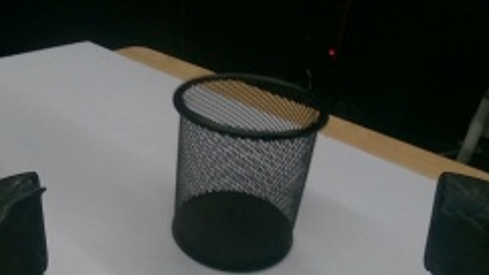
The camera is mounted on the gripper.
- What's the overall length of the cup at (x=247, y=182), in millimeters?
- about 126 millimeters
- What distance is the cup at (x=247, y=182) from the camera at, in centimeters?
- about 24 centimeters
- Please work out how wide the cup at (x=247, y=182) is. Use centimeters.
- about 8 centimeters
